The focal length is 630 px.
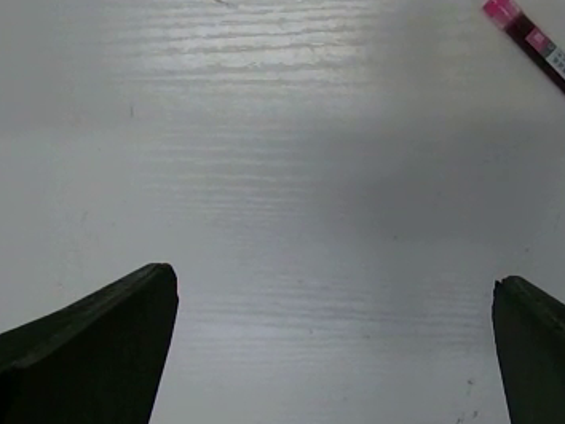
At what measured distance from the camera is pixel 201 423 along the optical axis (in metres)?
0.286

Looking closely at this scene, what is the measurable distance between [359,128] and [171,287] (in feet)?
0.374

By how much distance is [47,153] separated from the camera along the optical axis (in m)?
0.266

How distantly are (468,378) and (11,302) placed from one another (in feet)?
0.656

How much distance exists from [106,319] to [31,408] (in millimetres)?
26

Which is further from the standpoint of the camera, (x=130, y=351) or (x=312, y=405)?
(x=312, y=405)

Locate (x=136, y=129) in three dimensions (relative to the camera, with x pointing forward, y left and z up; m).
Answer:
(0.256, 0.057, 0.033)

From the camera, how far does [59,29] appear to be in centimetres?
25.1

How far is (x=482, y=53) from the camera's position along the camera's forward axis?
0.225 meters

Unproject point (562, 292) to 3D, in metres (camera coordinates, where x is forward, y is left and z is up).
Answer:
(0.242, -0.113, -0.033)

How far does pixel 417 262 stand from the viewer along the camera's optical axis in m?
0.249

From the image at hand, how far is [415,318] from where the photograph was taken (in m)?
0.255

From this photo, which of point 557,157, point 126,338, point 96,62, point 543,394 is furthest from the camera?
point 96,62

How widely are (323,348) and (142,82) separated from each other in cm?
13.1

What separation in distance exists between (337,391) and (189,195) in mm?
105

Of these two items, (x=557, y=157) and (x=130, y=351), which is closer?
(x=130, y=351)

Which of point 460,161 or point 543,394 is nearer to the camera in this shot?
point 543,394

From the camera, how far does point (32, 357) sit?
94 millimetres

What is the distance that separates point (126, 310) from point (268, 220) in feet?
0.439

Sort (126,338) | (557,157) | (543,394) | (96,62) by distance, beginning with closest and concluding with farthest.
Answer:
(543,394) → (126,338) → (557,157) → (96,62)

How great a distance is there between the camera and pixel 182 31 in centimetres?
24.3

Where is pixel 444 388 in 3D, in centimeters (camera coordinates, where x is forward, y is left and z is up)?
(26.1, -6.9, -7.5)

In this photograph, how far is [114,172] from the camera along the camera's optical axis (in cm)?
26.3
